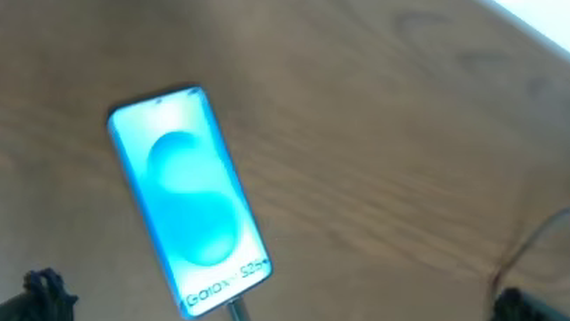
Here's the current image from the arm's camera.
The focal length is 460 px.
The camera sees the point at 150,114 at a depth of 322mm.
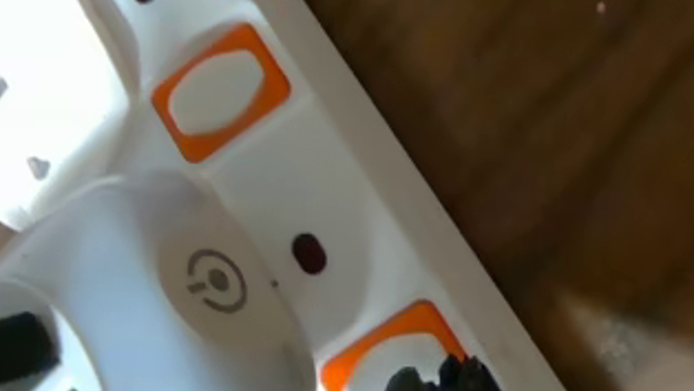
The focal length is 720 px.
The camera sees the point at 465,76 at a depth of 122mm.
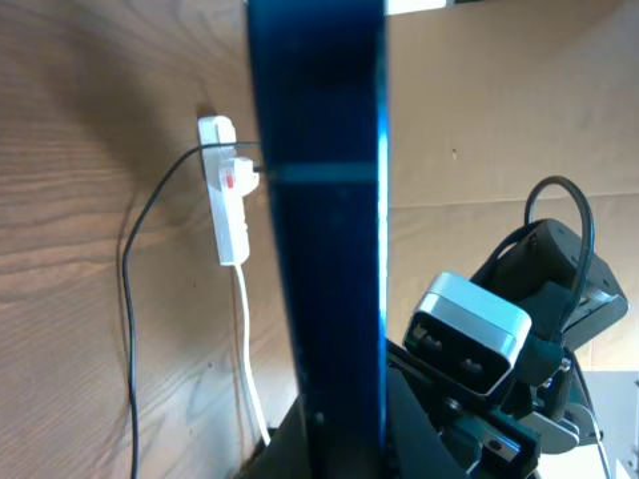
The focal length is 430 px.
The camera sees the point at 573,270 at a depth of 211mm.
